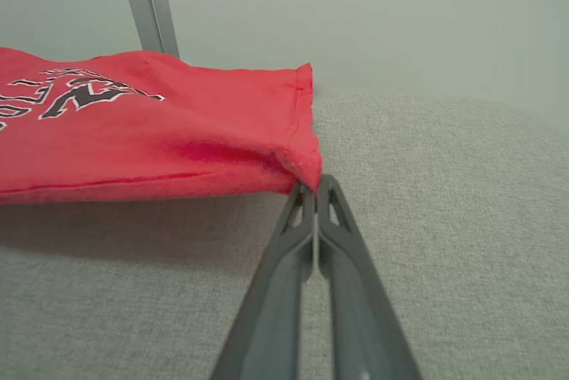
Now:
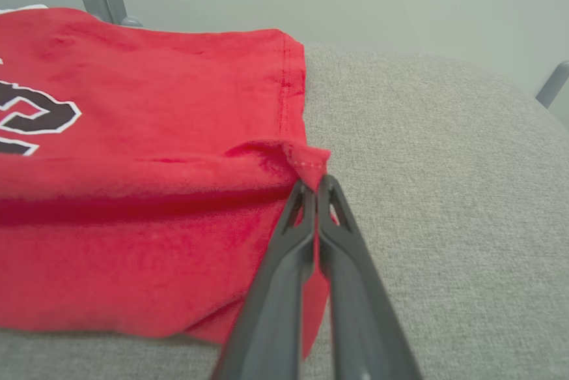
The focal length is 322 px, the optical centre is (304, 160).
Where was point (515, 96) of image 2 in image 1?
[555, 139]
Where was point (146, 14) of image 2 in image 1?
[196, 58]
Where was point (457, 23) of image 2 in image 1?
[493, 61]
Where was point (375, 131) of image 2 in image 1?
[416, 177]
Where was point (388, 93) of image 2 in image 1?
[427, 139]
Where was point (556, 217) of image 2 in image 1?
out of view
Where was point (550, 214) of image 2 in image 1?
out of view
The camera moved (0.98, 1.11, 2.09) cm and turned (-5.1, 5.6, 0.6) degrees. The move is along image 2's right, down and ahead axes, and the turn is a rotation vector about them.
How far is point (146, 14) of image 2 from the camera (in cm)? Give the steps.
Same point in image 1: (196, 58)
Lens distortion: small
Without the rotation = (196, 58) rotated by (5.1, -5.6, -0.6) degrees = (154, 22)
Shift in x = 154 − 146 = 8 px, too small to triangulate
Depth by eye ≈ 60.4 cm
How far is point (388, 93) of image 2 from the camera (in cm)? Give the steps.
Same point in image 1: (427, 139)
Lens distortion: small
Without the rotation = (427, 139) rotated by (5.1, -5.6, -0.6) degrees = (393, 110)
Shift in y = 110 − 93 = 17 px
Pixels from centre = 110 − 160 = -50 px
Depth = (focal length × move down − pixels from centre × move ahead) ÷ shift = (322 × 1.11 − (-50) × 2.09) ÷ 17 = (357.42 − (-104.5)) ÷ 17 = 461.92 ÷ 17 = 27.2 cm
